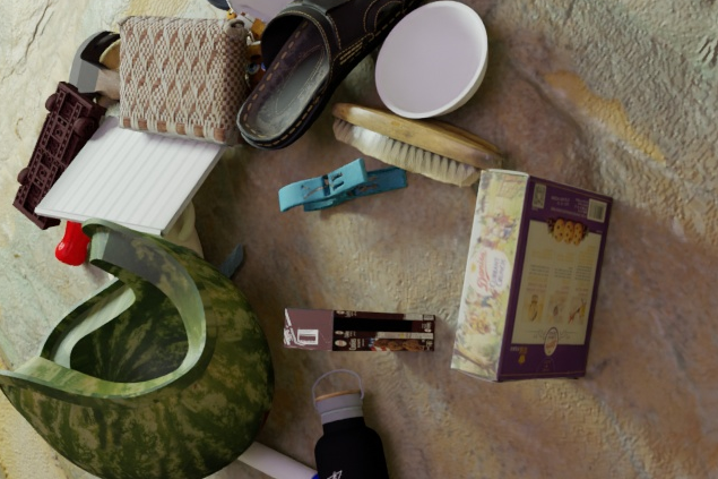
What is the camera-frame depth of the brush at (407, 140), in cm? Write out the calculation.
Edges: (332, 110), (501, 167)
Actual size across the view ≈ 15.8 cm
Apparent size = √((501 - 332)² + (167 - 110)²) = 178 px
Focal length ≈ 1040 px
Distance from the camera = focal length · actual size / apparent size = 1040 · 15.8 / 178 = 92.3 cm
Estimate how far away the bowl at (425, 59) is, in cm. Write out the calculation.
Edges: (433, 1), (433, 118)
Actual size across the view ≈ 10.3 cm
Apparent size = 118 - 1 = 117 px
Distance from the camera = focal length · actual size / apparent size = 1040 · 10.3 / 117 = 91.6 cm
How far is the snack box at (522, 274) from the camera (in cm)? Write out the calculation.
Edges: (545, 179), (513, 381)
Actual size across the view ≈ 15.2 cm
Apparent size = √((545 - 513)² + (381 - 179)²) = 205 px
Distance from the camera = focal length · actual size / apparent size = 1040 · 15.2 / 205 = 77.1 cm
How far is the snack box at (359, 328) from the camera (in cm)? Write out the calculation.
Edges: (283, 328), (434, 335)
Actual size across the view ≈ 12.8 cm
Apparent size = √((434 - 283)² + (335 - 328)²) = 151 px
Distance from the camera = focal length · actual size / apparent size = 1040 · 12.8 / 151 = 88.2 cm
